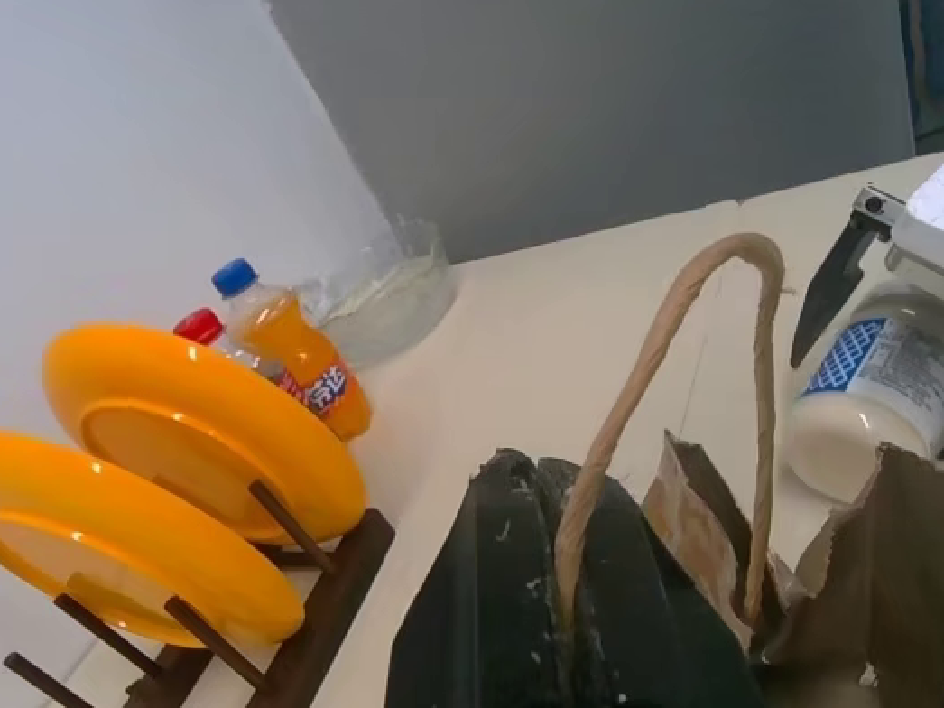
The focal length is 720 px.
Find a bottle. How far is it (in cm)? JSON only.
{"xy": [268, 324], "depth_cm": 46.3}
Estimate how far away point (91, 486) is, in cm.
28.3
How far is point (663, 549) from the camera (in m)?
0.069
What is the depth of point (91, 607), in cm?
37.4
